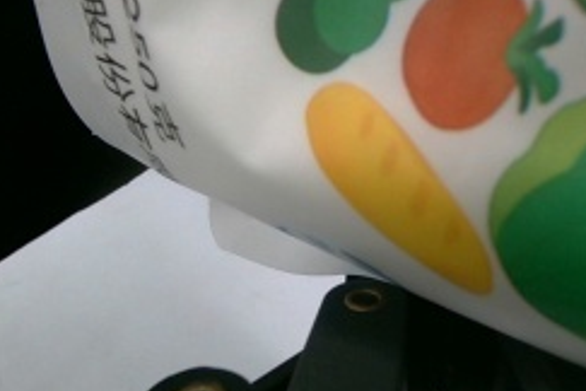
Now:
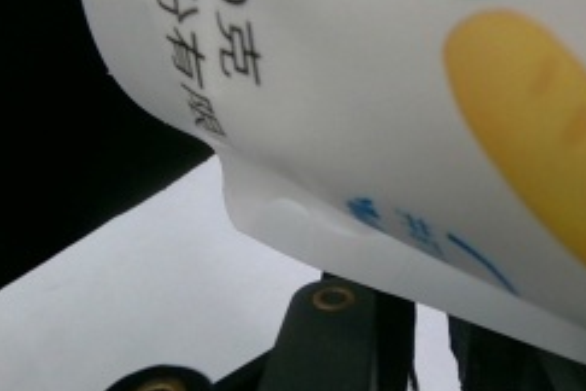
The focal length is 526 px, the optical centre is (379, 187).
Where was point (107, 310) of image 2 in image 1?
[64, 305]
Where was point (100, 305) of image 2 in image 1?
[57, 300]
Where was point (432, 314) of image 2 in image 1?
hidden
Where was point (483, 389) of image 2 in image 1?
on the gripper
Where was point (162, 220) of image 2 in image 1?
[122, 216]
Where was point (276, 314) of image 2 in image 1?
[228, 307]
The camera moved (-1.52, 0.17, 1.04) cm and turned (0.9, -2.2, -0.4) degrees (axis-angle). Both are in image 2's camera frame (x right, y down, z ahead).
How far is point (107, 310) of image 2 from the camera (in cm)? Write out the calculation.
In image 1: (64, 305)
Lens distortion: small
Corrected for the turn = (64, 305) rotated by (-0.9, 2.2, 0.4) degrees = (89, 309)
Parallax in x = 89 − 107 = -18 px
Pixels from centre = 89 − 379 = -290 px
Depth = (focal length × move right − pixels from centre × move ahead) / parallax = (526 × (-1.52) − (-290) × 1.04) / (-18) = (-799.52 − (-301.6)) / (-18) = -497.92 / (-18) = 27.7 cm
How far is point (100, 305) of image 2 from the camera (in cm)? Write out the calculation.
In image 1: (57, 300)
Lens distortion: small
Corrected for the turn = (57, 300) rotated by (-0.9, 2.2, 0.4) degrees = (82, 304)
Parallax in x = 82 − 100 = -18 px
Pixels from centre = 82 − 379 = -297 px
Depth = (focal length × move right − pixels from centre × move ahead) / parallax = (526 × (-1.52) − (-297) × 1.04) / (-18) = (-799.52 − (-308.88)) / (-18) = -490.64 / (-18) = 27.3 cm
